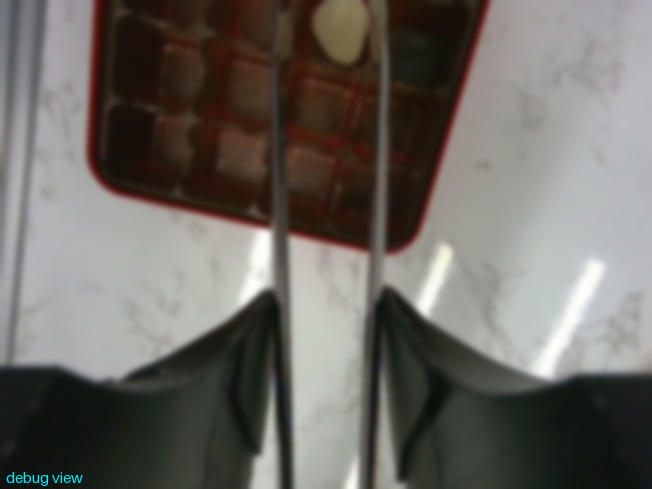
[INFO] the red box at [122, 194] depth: 214mm
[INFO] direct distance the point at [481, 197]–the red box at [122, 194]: 220mm
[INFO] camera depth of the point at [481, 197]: 267mm
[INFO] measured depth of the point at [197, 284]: 290mm
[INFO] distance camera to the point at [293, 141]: 250mm
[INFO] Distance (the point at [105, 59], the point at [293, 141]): 108mm
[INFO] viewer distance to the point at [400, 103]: 245mm
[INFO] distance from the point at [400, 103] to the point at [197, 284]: 187mm
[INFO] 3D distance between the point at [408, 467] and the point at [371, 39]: 211mm
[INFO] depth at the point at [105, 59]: 199mm
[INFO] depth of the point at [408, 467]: 94mm
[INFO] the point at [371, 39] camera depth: 222mm
